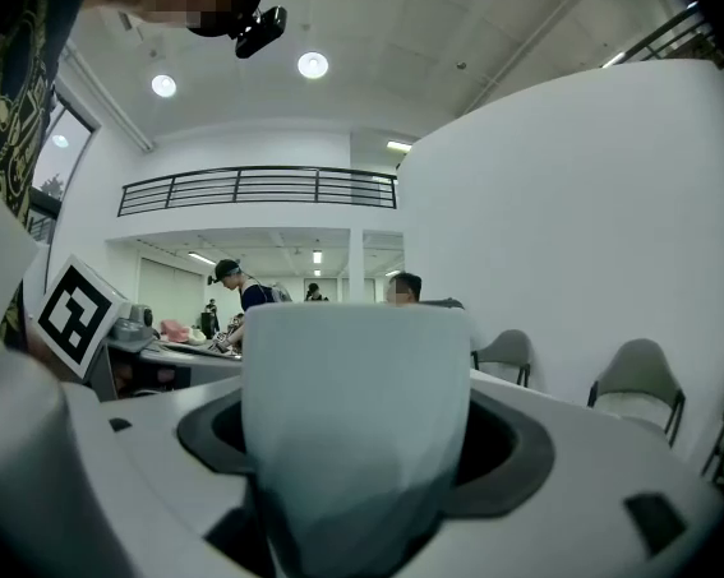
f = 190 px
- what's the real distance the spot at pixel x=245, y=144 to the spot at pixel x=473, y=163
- Looks like 4.35 m.
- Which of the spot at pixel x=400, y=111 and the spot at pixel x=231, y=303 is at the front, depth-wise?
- Closer: the spot at pixel x=400, y=111
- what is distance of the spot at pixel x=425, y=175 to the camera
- Maybe 2.60 m.
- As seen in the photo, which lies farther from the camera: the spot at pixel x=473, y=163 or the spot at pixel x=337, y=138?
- The spot at pixel x=337, y=138, I'd say.
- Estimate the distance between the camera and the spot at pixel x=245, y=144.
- Estimated at 3.14 m.
